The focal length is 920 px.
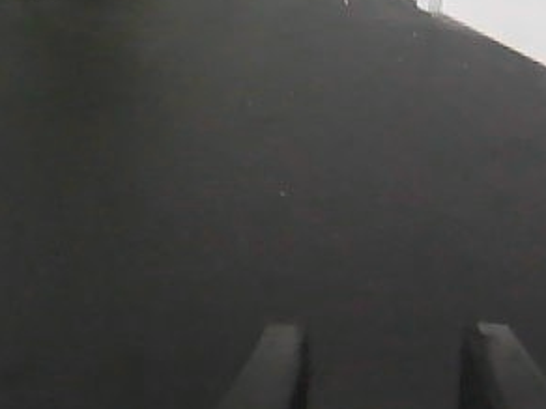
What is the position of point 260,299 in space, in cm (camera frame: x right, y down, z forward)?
(-0.6, 4.8, 47.2)

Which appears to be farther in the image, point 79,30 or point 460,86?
point 79,30

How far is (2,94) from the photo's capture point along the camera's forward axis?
689 millimetres

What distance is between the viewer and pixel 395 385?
41.5 centimetres

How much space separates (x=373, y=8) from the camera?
0.95 metres

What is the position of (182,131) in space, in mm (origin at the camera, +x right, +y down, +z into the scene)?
(-63, -51, 651)

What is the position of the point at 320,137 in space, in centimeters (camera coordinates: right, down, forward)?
(3.3, -4.8, 65.3)

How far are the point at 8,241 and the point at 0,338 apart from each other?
3.46 inches

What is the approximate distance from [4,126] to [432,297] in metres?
0.32

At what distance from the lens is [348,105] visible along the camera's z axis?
70.7 cm

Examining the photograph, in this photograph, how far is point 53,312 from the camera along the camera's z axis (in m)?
0.46

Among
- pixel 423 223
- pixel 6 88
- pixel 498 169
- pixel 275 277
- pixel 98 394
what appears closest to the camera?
pixel 98 394

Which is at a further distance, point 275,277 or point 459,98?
point 459,98

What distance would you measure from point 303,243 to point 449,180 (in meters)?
0.13

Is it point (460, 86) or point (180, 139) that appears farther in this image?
point (460, 86)

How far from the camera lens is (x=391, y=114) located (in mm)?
697

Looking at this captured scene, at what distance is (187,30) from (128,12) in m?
0.07

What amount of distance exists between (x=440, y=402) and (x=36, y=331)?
0.19m

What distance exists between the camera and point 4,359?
42.6 cm

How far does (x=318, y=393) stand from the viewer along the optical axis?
0.41 meters

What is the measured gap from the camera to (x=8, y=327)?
447 mm

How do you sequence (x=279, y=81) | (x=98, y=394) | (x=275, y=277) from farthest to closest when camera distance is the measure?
(x=279, y=81) > (x=275, y=277) > (x=98, y=394)

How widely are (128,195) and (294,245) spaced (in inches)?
4.38
